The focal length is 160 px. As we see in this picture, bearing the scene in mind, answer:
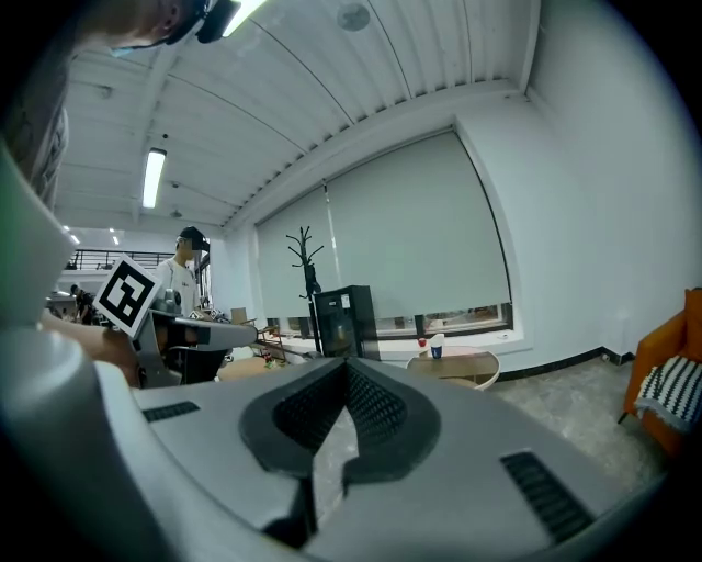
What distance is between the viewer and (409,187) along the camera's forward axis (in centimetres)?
157.9

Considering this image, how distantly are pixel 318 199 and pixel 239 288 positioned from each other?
2313 mm

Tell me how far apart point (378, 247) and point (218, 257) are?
4.033 m

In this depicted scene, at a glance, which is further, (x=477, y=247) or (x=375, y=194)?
(x=375, y=194)

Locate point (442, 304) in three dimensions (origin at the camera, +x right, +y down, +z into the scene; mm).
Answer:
(880, 235, 1463)

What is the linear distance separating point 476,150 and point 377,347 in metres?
2.104

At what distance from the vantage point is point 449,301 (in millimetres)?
1435

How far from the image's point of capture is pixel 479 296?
1.294 m

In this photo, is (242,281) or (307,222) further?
(242,281)

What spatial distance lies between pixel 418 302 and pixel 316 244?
147.1 centimetres

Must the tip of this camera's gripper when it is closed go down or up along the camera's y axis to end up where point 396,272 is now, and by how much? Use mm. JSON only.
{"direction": "up", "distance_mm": 128}

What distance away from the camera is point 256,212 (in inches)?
104.72

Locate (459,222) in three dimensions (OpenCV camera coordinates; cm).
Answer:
(102.6, -54.6, 136.7)

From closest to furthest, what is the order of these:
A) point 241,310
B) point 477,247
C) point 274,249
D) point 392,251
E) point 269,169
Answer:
point 477,247 < point 392,251 < point 269,169 < point 274,249 < point 241,310

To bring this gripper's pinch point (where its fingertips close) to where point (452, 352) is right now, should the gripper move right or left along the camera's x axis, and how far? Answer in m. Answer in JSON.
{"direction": "right", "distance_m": 0.783}

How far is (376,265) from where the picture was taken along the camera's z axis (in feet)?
5.868

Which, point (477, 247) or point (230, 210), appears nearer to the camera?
point (477, 247)

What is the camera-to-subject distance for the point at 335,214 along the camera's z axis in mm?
2043

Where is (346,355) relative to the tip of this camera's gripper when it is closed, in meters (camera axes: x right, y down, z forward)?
(-0.029, 0.575, 1.215)

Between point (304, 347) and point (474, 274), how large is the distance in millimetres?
2074

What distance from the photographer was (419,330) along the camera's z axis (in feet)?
5.307

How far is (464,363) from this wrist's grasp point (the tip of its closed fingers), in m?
1.235

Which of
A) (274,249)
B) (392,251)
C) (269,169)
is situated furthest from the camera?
(274,249)

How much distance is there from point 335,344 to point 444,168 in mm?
2020

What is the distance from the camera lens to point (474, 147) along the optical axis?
3.583 ft

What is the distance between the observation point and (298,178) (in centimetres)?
206.9

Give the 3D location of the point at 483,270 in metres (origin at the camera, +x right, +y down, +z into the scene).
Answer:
(1.204, -0.085, 1.277)
